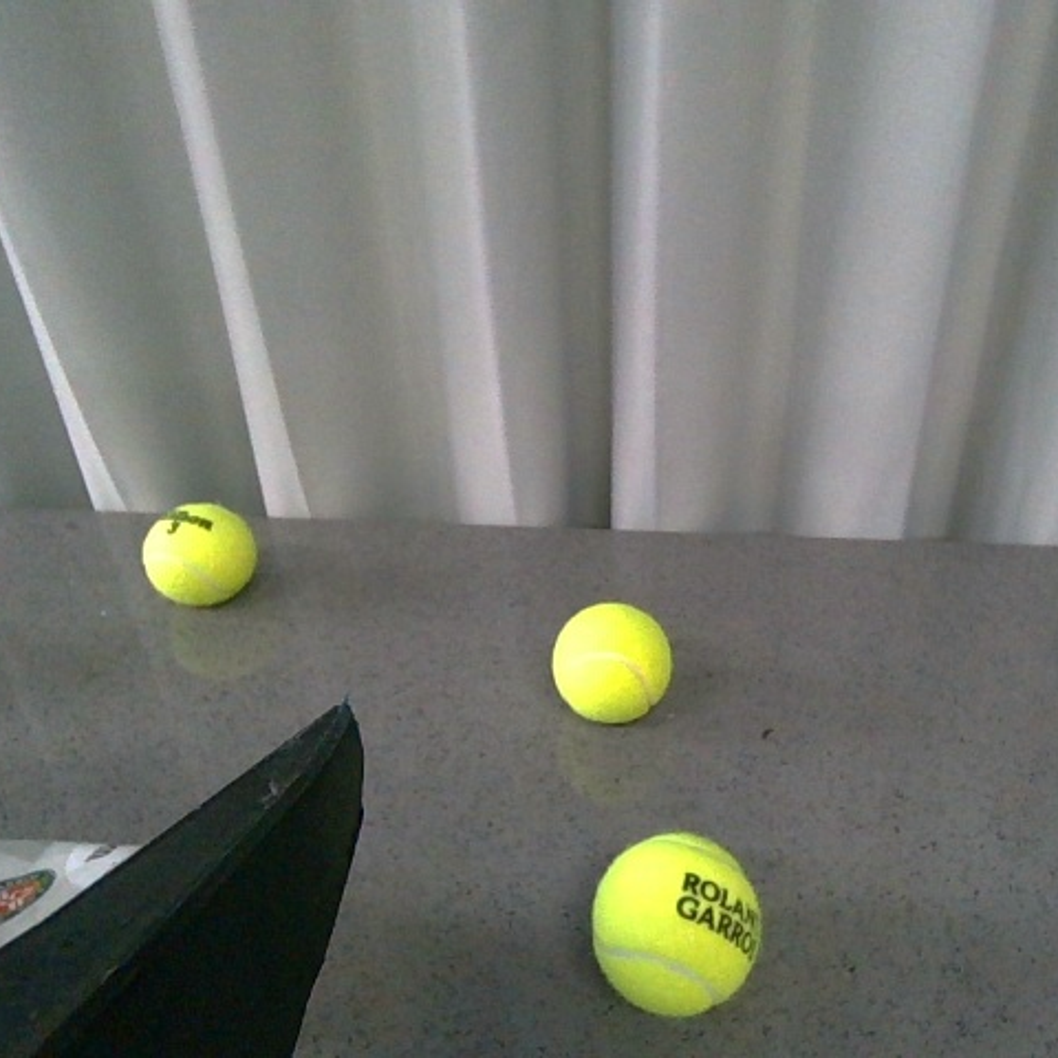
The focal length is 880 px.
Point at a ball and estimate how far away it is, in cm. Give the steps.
Pixel: (677, 924)
Endpoints: (635, 845), (715, 1004)
Size in the image = sqrt((715 - 635)^2 + (1004 - 845)^2) = 178 px
True size: about 6.5 cm
Distance from the camera = focal length * true size / size in the image = 880 * 6.5 / 178 = 32.1 cm
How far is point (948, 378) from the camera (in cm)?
65.5
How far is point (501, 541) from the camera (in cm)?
68.6
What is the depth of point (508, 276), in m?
0.59
